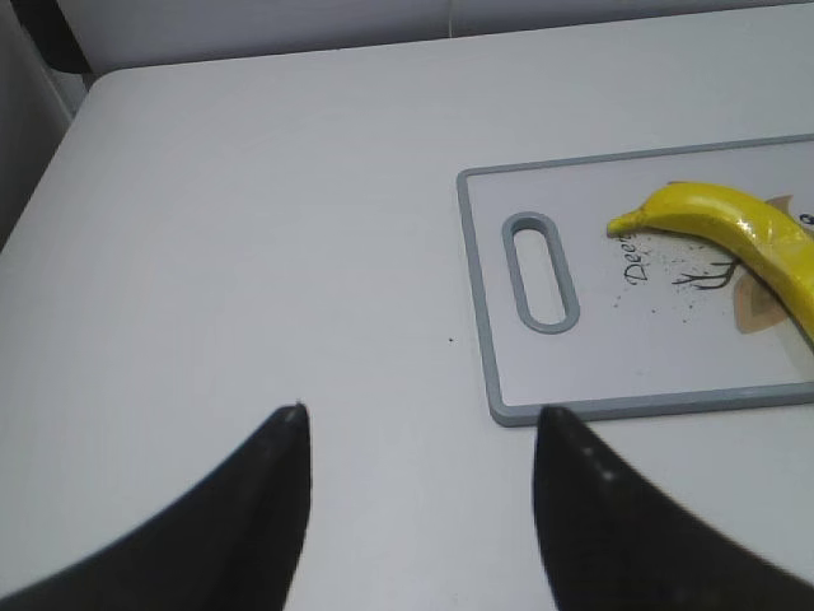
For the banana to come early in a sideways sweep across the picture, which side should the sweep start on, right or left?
Right
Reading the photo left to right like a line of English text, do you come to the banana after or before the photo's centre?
After
